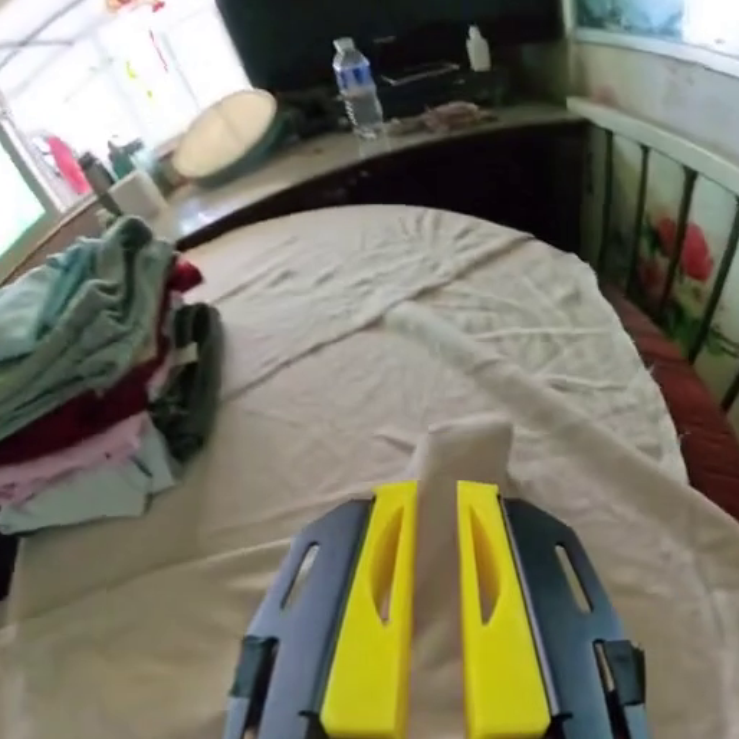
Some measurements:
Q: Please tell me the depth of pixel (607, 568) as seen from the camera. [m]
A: 0.207
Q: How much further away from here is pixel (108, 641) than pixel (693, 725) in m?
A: 0.161
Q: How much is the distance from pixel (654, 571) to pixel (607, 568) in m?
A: 0.034
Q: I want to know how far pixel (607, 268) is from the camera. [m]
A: 0.939
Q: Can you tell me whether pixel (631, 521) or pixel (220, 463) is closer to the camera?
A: pixel (631, 521)
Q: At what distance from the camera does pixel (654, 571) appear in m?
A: 0.193
